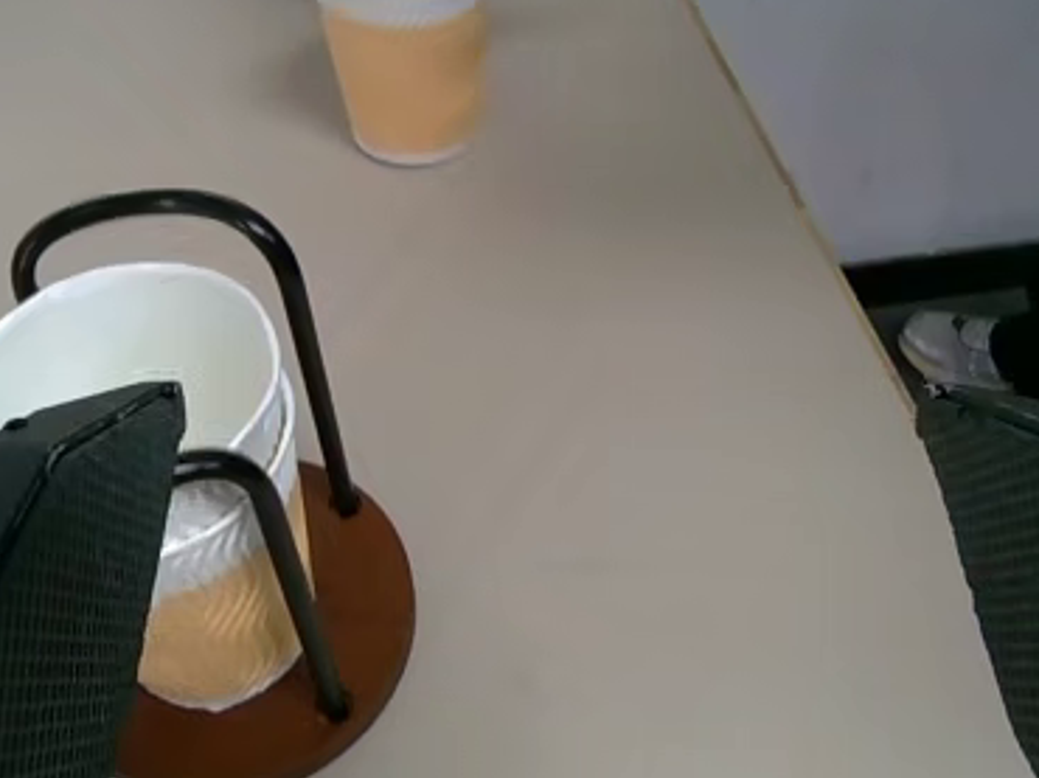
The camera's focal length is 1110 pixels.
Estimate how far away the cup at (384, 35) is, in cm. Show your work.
Actual span ~ 5.8 cm
Edge pixels: (327, 35), (487, 35)
Span in the image = 487 - 327 = 160 px
Depth = focal length * actual span / span in the image = 1110 * 5.8 / 160 = 40.2 cm
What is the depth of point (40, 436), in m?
0.082
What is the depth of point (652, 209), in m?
0.397
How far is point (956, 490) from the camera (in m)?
0.099
